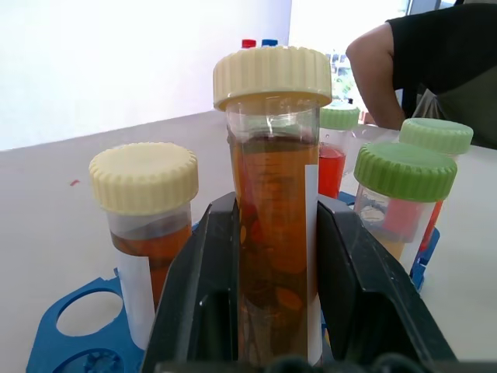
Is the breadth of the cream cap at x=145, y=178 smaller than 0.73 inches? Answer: no
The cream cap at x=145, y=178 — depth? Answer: about 3.9 inches
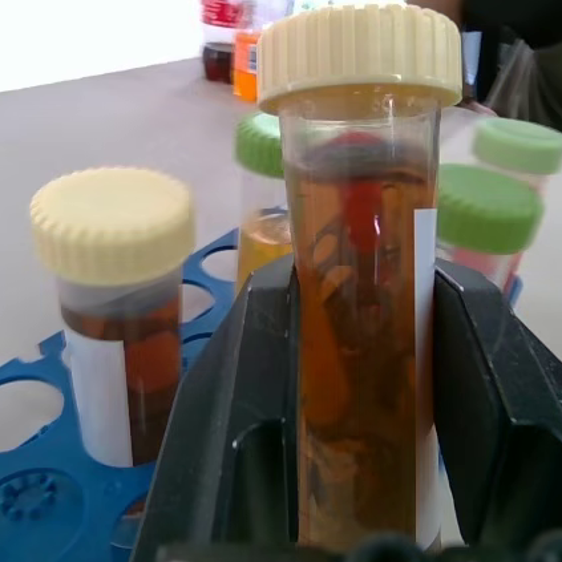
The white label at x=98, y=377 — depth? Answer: about 5.2 inches
